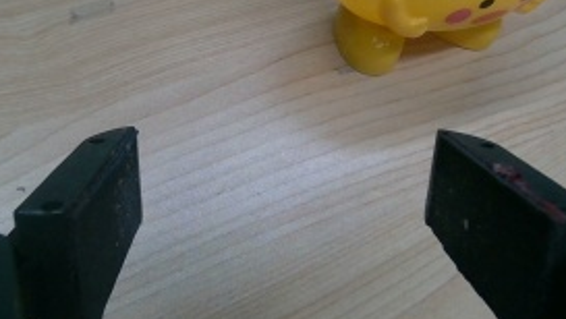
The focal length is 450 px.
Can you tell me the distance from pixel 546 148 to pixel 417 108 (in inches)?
2.34

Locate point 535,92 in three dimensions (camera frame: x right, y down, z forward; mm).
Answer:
(122, -33, 229)

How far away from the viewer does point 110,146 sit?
0.09 m

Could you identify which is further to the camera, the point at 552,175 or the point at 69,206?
the point at 552,175

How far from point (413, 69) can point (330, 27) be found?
4.5cm

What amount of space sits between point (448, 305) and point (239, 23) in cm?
14.9

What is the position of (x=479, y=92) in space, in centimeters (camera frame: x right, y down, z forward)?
(9.3, -3.2, 22.1)

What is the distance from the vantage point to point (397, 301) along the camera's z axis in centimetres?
16.3

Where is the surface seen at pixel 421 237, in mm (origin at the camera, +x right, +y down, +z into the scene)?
(52, 29, 177)

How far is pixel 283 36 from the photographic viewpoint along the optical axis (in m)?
0.21

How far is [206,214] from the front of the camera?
6.44 inches

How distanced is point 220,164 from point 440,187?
9.5 cm

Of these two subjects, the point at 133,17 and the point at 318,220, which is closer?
the point at 318,220

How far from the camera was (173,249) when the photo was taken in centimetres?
15.5

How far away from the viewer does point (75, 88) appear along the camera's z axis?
0.584 ft

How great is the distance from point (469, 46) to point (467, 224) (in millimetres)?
168

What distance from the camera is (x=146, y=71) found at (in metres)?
0.19

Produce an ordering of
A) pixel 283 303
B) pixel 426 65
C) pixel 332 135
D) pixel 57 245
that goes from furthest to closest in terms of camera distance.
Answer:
pixel 426 65 > pixel 332 135 > pixel 283 303 > pixel 57 245

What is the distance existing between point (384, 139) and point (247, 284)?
0.09 m

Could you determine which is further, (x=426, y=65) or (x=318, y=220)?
(x=426, y=65)

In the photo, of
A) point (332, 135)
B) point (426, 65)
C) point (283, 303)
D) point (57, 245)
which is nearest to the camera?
point (57, 245)

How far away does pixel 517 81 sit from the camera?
0.23m

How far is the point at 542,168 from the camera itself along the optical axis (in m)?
0.20
